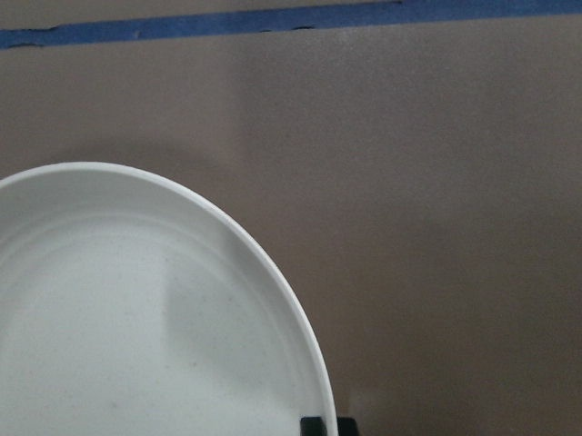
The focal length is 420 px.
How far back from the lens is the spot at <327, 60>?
18.2 centimetres

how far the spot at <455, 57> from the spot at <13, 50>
20.4 centimetres

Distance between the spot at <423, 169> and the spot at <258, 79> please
8.1 centimetres

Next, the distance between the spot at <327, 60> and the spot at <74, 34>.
12.0 centimetres

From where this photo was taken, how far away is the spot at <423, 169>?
17.6 centimetres

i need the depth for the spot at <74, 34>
19.7 centimetres

